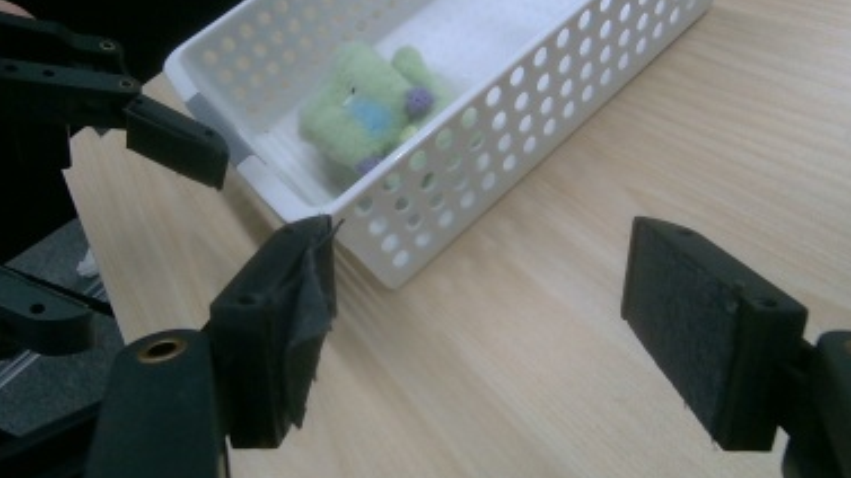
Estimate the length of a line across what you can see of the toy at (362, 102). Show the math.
Actual size ≈ 8.1 cm
Edge pixels: (315, 144), (418, 54)
Size in the image = √((418 − 315)² + (144 − 54)²) = 137 px
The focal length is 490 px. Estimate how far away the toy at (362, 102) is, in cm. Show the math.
Depth = focal length × actual size / size in the image = 490 × 8.1 / 137 = 29.0 cm
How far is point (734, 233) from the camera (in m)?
0.218
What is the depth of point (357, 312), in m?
0.257
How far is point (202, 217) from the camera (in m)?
0.339
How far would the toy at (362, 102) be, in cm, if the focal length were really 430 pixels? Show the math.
Depth = focal length × actual size / size in the image = 430 × 8.1 / 137 = 25.4 cm
